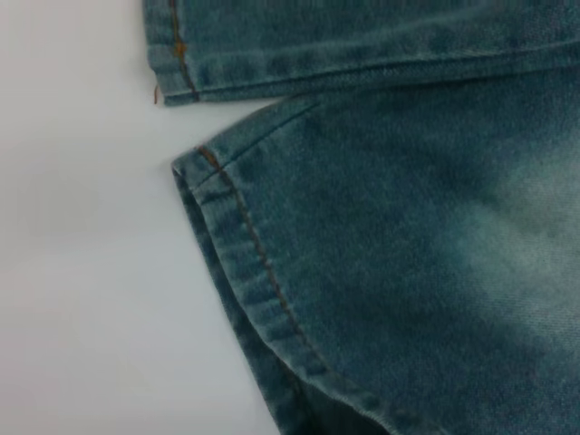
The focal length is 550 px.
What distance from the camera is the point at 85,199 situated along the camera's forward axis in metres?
0.246

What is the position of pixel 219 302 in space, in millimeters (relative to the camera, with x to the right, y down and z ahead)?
(-28, 36, 238)

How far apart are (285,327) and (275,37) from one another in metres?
0.124

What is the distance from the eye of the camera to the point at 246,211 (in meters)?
0.237

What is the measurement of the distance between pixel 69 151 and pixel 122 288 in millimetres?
66

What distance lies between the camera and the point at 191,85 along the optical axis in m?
0.235

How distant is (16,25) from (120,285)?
0.128 m

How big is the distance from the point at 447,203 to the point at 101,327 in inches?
6.19

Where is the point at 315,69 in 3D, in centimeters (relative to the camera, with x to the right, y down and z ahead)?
(1.3, -6.1, 22.3)

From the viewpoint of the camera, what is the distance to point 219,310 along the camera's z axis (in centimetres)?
23.8

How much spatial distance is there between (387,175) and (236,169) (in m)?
0.065

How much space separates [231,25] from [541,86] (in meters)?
0.132

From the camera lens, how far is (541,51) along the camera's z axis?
213mm

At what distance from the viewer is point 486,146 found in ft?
0.748

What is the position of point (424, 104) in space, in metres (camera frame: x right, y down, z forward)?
(0.059, -0.048, 0.232)

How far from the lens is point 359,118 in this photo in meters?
0.233

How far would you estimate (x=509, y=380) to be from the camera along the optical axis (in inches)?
8.74

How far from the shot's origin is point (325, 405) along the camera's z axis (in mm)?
235
